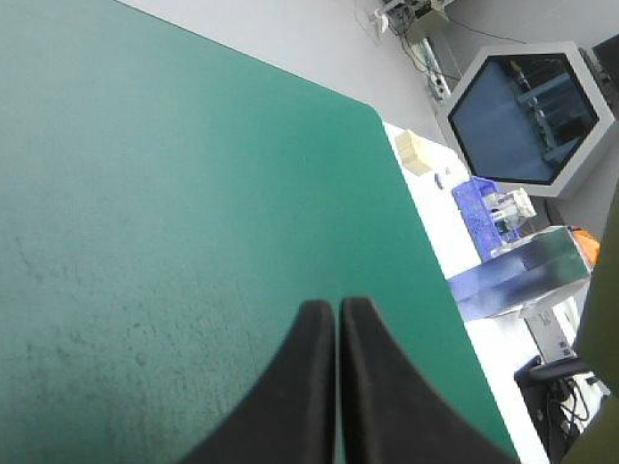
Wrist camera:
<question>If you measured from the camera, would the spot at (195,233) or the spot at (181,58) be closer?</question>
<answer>the spot at (195,233)</answer>
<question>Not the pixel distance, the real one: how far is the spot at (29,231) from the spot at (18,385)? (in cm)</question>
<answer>~10.3 centimeters</answer>
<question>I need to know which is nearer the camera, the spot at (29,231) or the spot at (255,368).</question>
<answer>the spot at (29,231)</answer>
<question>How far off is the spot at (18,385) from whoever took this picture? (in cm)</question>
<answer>~37.8 centimeters</answer>
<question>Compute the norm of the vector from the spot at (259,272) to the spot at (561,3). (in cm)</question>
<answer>~380.1 centimeters</answer>
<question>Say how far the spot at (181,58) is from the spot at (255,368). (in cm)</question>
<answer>~33.0 centimeters</answer>
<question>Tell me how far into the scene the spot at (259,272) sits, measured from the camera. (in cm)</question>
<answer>~59.9 centimeters</answer>
